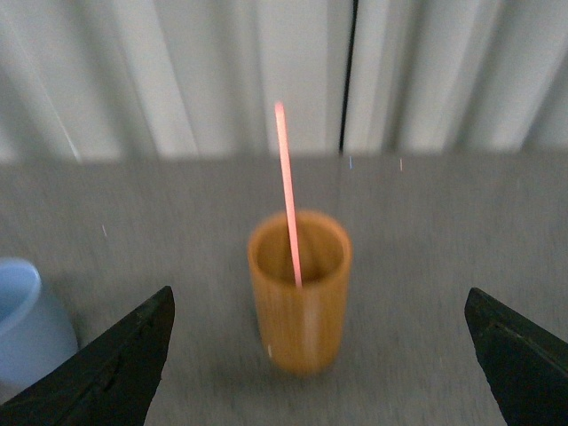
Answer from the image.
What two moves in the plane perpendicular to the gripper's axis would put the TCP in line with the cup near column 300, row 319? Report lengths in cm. right: 0.3 cm, then down: 12.9 cm
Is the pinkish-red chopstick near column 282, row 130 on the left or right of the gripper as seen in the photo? left
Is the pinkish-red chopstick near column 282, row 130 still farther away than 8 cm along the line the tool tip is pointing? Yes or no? yes
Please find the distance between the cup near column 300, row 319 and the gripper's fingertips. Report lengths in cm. about 17.2 cm
